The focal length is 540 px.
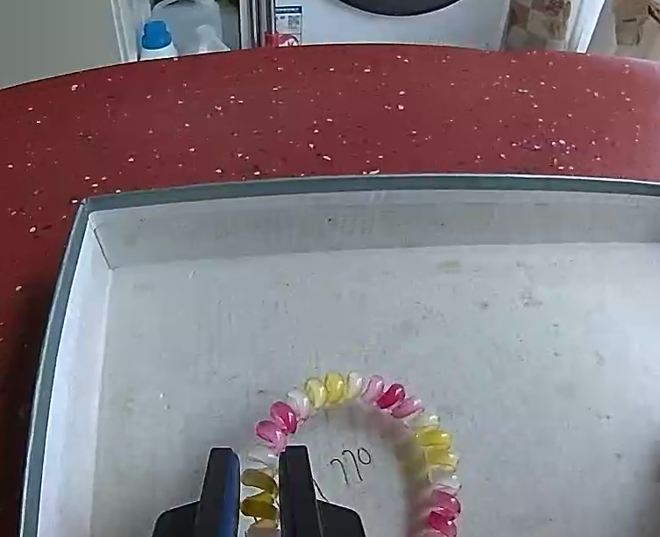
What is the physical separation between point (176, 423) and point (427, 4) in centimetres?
120.4

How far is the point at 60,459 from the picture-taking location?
121 mm

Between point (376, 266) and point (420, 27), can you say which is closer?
point (376, 266)

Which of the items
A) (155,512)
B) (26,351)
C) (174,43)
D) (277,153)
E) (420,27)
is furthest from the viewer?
(420,27)

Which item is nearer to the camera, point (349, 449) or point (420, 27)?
point (349, 449)

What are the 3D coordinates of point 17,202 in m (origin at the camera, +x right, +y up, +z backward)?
(-0.143, 0.034, -0.220)

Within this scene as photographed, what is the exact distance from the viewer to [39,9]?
2.371 feet

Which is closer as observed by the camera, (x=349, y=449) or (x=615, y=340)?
(x=349, y=449)

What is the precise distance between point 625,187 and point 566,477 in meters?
0.12

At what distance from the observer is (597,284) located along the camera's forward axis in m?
0.20

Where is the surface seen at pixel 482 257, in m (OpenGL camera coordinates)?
(0.060, 0.005, -0.207)

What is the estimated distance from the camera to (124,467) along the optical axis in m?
0.14

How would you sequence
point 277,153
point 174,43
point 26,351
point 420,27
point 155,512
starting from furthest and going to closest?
point 420,27 → point 174,43 → point 277,153 → point 26,351 → point 155,512

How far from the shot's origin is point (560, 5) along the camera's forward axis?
119.0cm

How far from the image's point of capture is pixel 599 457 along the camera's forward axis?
155 mm

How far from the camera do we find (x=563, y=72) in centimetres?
34.0

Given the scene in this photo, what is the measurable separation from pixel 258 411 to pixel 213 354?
0.085 ft

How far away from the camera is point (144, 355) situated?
0.17m

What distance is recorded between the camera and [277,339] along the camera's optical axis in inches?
6.90

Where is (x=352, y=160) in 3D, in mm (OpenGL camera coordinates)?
(11, 50, -246)

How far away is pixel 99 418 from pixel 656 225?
0.24 meters

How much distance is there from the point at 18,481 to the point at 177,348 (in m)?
0.07

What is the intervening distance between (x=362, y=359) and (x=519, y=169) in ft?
0.46
